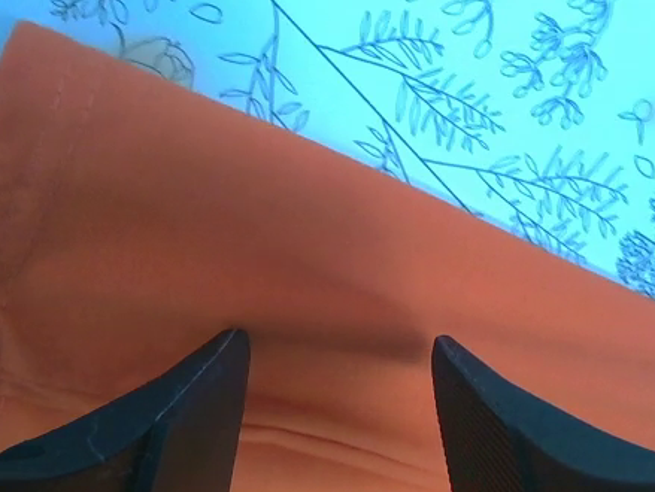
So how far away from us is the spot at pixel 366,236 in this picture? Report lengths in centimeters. ~15.5 cm
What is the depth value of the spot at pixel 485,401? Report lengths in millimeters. ~95 mm
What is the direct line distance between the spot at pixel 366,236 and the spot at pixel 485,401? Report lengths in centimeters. ~6.8 cm
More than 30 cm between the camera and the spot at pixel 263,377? no
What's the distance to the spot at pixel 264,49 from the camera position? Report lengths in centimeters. ~14.3 cm
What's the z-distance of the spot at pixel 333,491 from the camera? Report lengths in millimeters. ~172 mm
